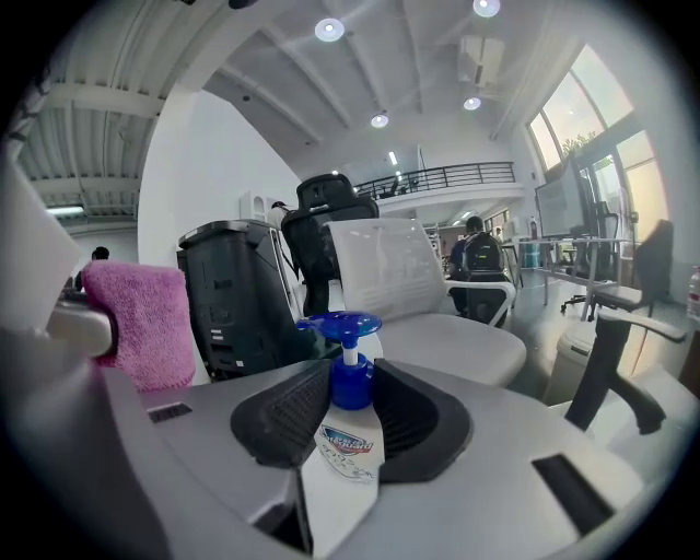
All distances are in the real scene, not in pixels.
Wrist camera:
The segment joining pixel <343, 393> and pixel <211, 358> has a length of 1.21 metres.
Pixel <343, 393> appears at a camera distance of 0.09 metres.
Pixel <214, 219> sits 1.62 metres from the camera.
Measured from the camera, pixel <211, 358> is 0.80 metres away.
